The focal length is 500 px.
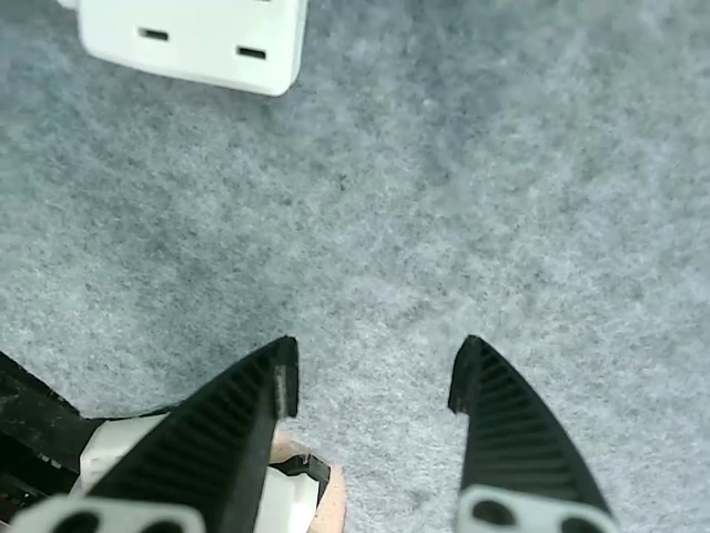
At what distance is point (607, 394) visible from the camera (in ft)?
0.63

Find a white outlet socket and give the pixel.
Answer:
[194,39]

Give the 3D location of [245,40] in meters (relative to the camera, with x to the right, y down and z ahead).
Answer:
(-0.023, -0.050, 0.113)

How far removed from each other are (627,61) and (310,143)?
0.09 m

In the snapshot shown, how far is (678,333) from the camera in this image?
0.572 feet

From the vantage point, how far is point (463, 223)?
15.7 cm

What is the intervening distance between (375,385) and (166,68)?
0.13m

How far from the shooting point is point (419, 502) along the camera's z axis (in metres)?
0.23

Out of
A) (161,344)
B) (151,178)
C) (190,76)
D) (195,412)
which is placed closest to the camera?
(195,412)

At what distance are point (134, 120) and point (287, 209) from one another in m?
0.05

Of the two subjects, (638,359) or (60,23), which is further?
(638,359)

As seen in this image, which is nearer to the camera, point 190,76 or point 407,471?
point 190,76

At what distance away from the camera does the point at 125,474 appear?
81 millimetres

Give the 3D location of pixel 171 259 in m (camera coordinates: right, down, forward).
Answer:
(-0.060, -0.001, 0.170)

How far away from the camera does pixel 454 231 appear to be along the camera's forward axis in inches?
6.25

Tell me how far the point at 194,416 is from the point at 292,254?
7.9 cm

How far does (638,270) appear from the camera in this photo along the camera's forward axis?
16.2 cm

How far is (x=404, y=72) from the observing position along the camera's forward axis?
135 millimetres
